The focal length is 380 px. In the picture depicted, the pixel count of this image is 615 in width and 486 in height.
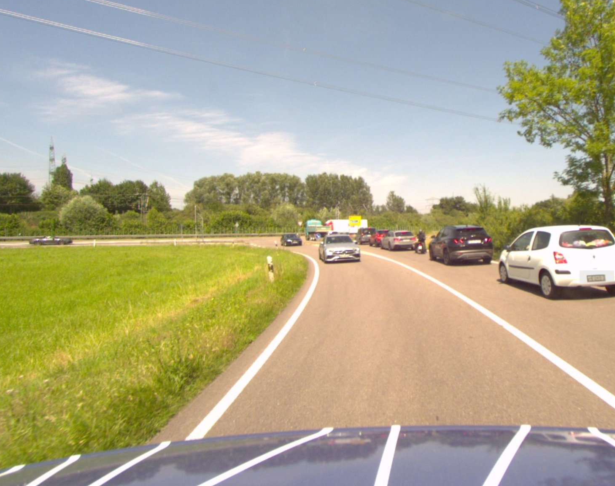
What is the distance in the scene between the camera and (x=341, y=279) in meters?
13.7

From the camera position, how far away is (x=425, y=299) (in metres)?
8.56

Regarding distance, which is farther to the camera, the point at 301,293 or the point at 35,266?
the point at 35,266

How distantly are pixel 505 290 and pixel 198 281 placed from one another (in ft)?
49.3

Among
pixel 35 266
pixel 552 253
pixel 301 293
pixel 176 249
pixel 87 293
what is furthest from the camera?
pixel 176 249

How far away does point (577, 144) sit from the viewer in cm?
1241

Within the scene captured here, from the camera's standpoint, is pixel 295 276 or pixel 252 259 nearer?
pixel 295 276

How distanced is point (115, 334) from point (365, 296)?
597 centimetres

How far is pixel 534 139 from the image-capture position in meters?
14.4

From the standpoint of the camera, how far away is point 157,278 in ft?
70.1

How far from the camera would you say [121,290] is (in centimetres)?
1852

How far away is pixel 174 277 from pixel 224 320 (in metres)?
15.7

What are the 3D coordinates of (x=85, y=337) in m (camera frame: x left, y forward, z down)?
(4.87, 10.41, 2.16)

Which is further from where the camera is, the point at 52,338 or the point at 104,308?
the point at 104,308

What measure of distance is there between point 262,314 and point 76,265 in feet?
86.4

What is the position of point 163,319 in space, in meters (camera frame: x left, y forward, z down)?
(3.30, 10.59, 1.85)

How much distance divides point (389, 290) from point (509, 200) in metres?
27.4

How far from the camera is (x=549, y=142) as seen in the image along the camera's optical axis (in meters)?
12.1

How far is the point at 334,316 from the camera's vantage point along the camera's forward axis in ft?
25.6

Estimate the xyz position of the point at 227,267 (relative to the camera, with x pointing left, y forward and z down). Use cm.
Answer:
(454, 2580, 150)

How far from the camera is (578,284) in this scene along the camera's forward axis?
6285 mm

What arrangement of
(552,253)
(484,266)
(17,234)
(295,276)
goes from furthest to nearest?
(17,234) → (484,266) → (295,276) → (552,253)

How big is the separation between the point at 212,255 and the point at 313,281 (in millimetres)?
26320
